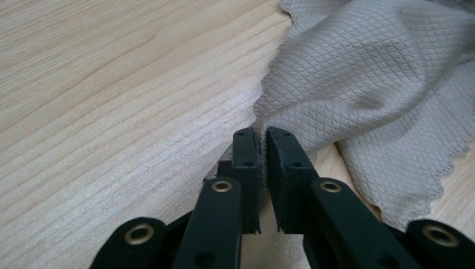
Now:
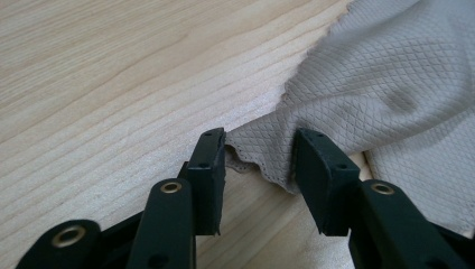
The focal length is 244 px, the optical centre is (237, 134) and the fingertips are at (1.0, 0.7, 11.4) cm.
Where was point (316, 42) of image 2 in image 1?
[281, 34]
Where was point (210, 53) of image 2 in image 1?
[178, 51]
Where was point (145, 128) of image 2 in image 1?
[115, 127]
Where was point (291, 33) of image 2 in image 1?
[257, 27]
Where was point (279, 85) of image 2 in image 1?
[248, 78]
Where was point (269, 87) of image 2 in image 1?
[238, 80]
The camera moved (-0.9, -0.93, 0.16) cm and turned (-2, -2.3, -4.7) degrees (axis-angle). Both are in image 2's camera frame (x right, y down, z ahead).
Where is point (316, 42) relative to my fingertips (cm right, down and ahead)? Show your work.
In image 1: (281, 34)
Lens distortion: small
Without the rotation = (281, 34) rotated by (2, 2.3, 4.7) degrees = (301, 27)
Disparity in x = 301 - 316 = -15 px
Pixels from centre = 301 - 237 = 64 px
Depth = (focal length · move right - pixels from centre · move ahead) / disparity = (244 · (-0.9) - 64 · 0.16) / (-15) = (-219.6 - 10.24) / (-15) = -229.84 / (-15) = 15.3 cm
Right of the camera = (x - centre x) · depth / focal length = (316 - 237) · 15.3 / 244 = 5.0 cm
Down from the camera = (y - centre y) · depth / focal length = (42 - 134) · 15.3 / 244 = -5.8 cm
From the fingertips = (right, down, depth) - fingertips = (5.0, -5.8, 15.3) - (1.0, 0.7, 11.4) = (4.0, -6.5, 3.9) cm
Between the fingers? no
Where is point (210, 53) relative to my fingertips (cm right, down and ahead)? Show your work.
In image 1: (178, 51)
Lens distortion: small
Without the rotation = (178, 51) rotated by (2, 2.3, 4.7) degrees = (195, 38)
Disparity in x = 195 - 210 = -15 px
Pixels from centre = 195 - 237 = -42 px
Depth = (focal length · move right - pixels from centre · move ahead) / disparity = (244 · (-0.9) - (-42) · 0.16) / (-15) = (-219.6 - (-6.72)) / (-15) = -212.88 / (-15) = 14.2 cm
Right of the camera = (x - centre x) · depth / focal length = (210 - 237) · 14.2 / 244 = -1.6 cm
Down from the camera = (y - centre y) · depth / focal length = (53 - 134) · 14.2 / 244 = -4.7 cm
From the fingertips = (right, down, depth) - fingertips = (-1.6, -4.7, 14.2) - (1.0, 0.7, 11.4) = (-2.6, -5.4, 2.8) cm
Between the fingers? no
